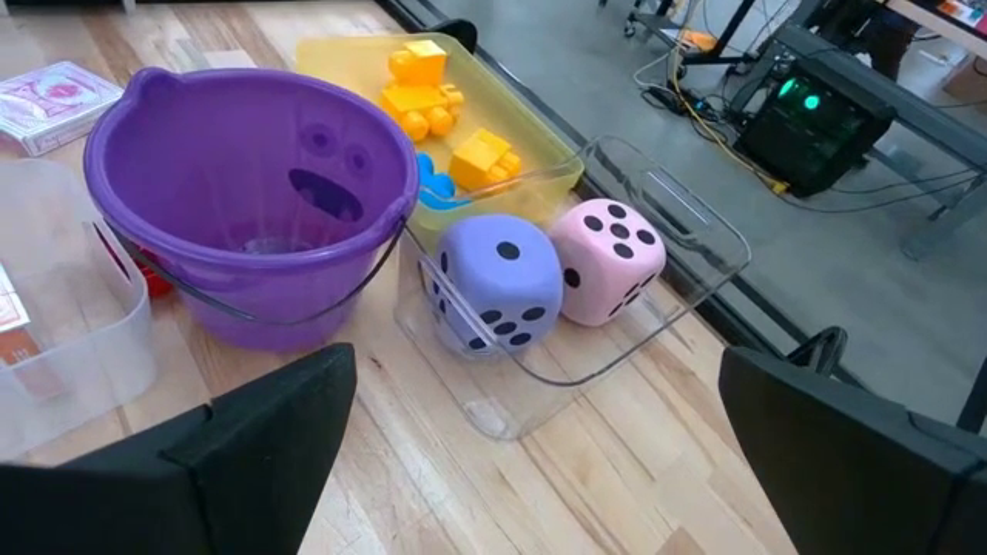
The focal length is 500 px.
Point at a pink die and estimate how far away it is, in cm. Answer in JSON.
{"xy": [608, 264], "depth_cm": 38.4}
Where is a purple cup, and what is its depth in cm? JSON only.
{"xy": [253, 195], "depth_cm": 36.6}
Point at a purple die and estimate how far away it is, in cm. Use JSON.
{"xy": [494, 285], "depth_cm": 33.1}
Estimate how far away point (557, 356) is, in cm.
41.2
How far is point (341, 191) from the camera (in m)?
0.370
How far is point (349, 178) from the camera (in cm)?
36.0
